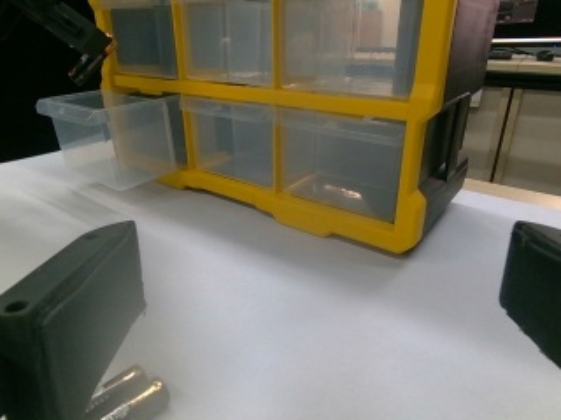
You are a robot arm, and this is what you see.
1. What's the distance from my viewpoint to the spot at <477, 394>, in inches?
7.4
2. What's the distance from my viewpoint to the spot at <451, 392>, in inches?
7.5
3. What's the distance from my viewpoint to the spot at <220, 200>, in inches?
16.0
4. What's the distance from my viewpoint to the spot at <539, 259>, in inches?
3.0
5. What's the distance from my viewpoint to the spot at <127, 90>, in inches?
18.0
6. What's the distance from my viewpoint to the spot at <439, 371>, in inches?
7.9
